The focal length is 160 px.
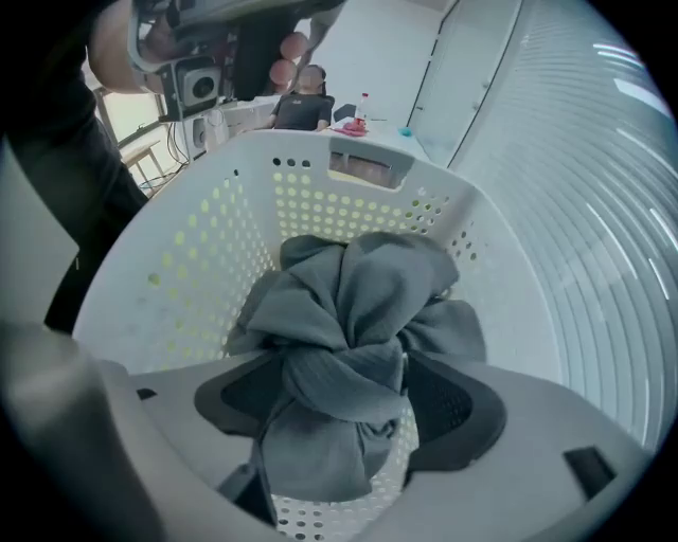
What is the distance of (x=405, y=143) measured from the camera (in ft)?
2.647

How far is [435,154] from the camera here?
657 mm

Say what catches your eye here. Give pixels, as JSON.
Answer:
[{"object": "garment", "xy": [350, 318]}]

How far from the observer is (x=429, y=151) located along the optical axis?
0.741 metres

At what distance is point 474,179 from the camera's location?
1.297 feet

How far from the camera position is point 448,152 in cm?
52.4
